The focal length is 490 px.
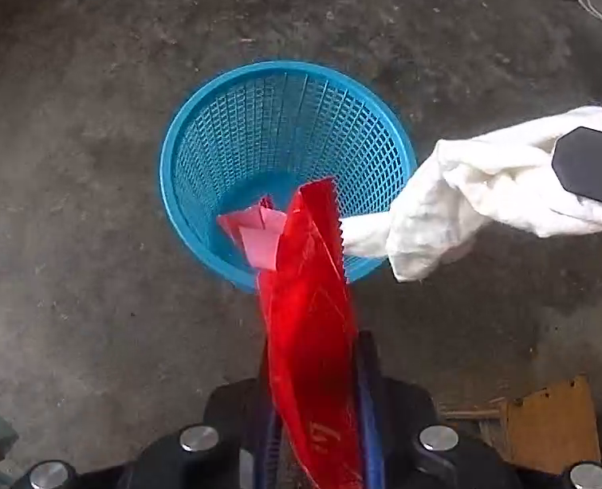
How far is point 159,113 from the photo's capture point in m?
0.72

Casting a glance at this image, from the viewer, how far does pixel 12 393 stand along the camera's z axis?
1.860 ft

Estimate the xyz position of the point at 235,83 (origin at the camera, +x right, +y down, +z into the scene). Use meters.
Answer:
(-0.071, -0.173, 0.504)

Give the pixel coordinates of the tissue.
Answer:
[485,192]

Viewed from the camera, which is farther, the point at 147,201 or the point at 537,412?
the point at 147,201

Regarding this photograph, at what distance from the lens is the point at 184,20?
30.80 inches

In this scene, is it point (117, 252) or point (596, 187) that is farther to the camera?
point (117, 252)

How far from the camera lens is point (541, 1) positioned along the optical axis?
0.94 meters

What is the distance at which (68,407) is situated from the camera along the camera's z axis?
0.57m

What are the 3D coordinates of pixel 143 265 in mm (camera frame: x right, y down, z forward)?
(-216, 30, 646)

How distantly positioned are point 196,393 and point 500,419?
0.37 meters

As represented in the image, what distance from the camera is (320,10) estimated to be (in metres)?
0.83

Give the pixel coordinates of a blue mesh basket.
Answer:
[285, 134]

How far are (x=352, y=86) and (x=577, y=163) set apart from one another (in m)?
0.42

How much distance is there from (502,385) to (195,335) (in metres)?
0.44

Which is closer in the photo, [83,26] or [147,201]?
[147,201]

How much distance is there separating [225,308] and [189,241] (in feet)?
0.72

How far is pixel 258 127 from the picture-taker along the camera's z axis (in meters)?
0.59

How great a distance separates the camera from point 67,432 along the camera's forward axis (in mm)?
564

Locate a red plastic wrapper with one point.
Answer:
(310, 301)
